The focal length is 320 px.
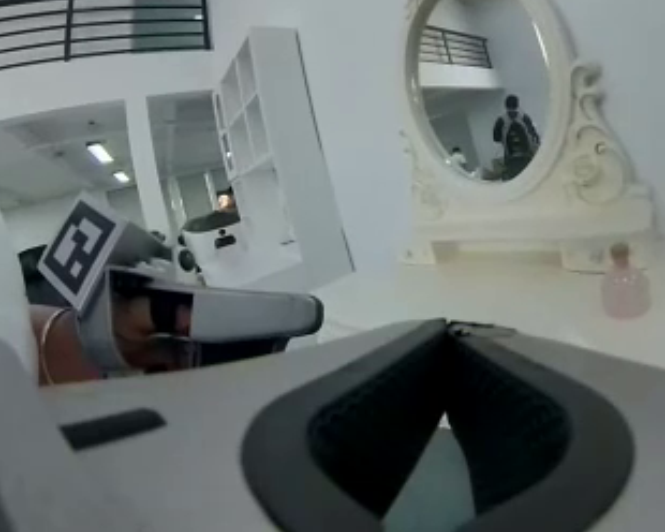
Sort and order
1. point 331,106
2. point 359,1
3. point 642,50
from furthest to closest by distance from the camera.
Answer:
1. point 331,106
2. point 359,1
3. point 642,50

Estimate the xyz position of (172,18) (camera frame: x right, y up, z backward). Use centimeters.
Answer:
(-204.1, 256.2, -303.0)

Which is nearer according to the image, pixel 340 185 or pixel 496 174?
pixel 496 174

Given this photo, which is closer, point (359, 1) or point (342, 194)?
point (359, 1)

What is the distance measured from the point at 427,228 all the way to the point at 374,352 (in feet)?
2.96

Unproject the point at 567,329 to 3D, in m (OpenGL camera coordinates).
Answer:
(0.344, -0.120, -0.424)

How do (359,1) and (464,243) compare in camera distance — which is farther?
(359,1)

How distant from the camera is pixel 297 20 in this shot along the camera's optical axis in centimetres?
139.1

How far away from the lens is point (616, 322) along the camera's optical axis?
370mm

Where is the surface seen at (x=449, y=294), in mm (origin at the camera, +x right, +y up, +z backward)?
(255, -74, -713)

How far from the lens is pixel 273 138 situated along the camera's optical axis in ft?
4.82

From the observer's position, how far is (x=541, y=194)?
0.63m

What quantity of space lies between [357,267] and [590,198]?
122.9cm

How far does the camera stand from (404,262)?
1006 millimetres

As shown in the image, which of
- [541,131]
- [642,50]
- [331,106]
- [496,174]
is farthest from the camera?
[331,106]

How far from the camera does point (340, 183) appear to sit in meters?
1.53

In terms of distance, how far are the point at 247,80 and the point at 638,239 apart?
174.8 cm

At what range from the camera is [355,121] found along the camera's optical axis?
1246 mm

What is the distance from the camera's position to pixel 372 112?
44.35 inches

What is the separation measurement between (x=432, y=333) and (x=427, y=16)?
975 millimetres

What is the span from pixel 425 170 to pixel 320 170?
0.77m

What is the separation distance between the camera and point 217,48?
9.629 feet

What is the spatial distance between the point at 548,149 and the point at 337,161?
1.05 metres
